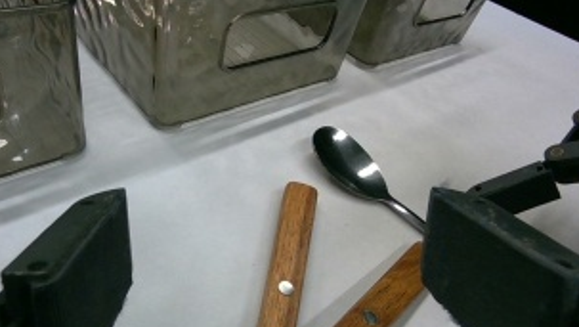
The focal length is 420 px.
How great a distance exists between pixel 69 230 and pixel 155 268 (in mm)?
98

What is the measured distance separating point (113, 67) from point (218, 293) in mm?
153

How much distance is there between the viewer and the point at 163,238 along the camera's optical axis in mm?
174

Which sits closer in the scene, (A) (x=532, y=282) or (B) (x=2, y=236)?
(A) (x=532, y=282)

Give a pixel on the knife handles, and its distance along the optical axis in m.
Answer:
(289, 280), 0.164 m

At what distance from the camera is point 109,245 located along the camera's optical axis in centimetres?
7.9

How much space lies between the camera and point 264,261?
0.590 feet

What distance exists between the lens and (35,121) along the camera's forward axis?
166mm

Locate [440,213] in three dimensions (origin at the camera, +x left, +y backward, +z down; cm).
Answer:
(-3.2, -9.3, 1.1)

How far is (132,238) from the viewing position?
170 millimetres

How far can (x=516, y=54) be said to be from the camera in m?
0.435

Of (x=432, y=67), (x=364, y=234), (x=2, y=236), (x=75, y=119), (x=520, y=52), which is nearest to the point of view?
(x=2, y=236)

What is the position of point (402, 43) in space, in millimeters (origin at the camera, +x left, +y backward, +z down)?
(-87, -340, -94)

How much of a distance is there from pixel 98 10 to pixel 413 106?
219 mm

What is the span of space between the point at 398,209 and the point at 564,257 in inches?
6.10

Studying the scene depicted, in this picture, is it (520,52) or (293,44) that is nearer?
(293,44)

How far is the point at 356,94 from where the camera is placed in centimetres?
30.4

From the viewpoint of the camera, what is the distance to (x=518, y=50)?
0.445 m
